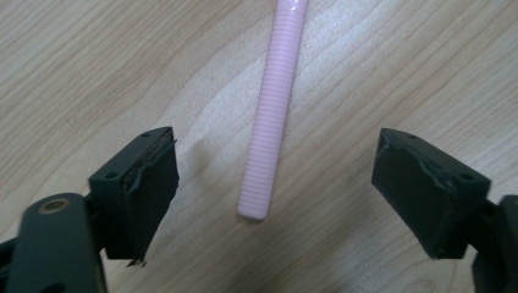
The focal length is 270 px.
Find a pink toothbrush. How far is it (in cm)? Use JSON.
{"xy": [290, 14], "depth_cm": 11.0}
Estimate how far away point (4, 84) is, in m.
0.122
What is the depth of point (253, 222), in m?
0.115
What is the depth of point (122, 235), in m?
0.068
